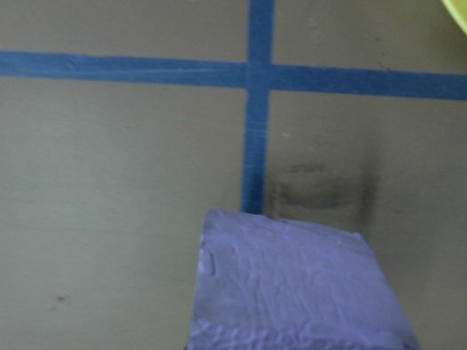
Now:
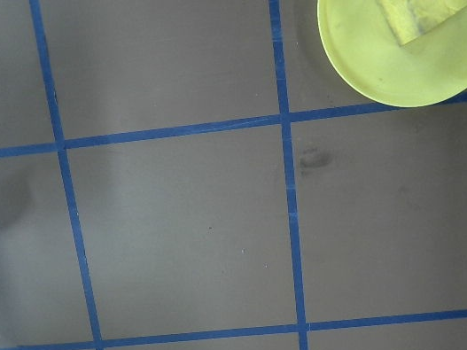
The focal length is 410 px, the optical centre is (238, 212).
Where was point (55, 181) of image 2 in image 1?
out of view
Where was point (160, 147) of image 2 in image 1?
out of view
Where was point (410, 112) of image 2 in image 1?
out of view
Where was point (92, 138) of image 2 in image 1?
out of view
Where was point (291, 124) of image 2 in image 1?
[273, 95]
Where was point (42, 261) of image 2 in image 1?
out of view
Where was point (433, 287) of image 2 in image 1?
out of view
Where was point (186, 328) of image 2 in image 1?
out of view
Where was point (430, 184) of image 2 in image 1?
out of view
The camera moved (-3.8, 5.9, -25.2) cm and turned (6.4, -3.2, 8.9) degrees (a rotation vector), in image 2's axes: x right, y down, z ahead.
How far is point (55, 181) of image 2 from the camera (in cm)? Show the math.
In image 1: out of view, so can't triangulate
Estimated depth ~ 45.0 cm
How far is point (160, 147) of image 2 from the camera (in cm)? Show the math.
In image 1: out of view, so can't triangulate
Estimated depth ~ 43.7 cm
